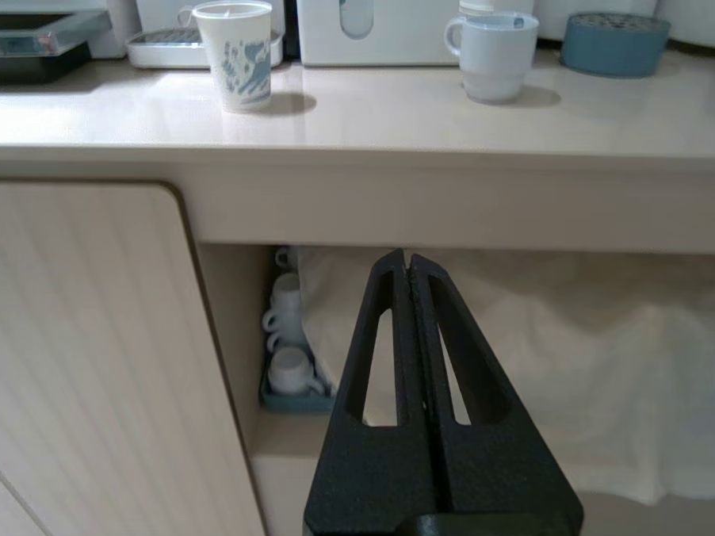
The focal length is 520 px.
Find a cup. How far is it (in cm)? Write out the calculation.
Location: (494, 50)
Edge pixels: (458, 57), (533, 57)
Size in the image = 533 - 458 = 75 px
Real size ~ 7.6 cm
Distance = focal length * real size / size in the image = 520 * 7.6 / 75 = 52.7 cm
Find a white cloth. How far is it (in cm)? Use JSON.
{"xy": [632, 338], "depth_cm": 72.5}
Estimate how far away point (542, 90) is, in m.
0.585
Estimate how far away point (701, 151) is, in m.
0.458
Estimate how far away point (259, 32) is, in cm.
49.0
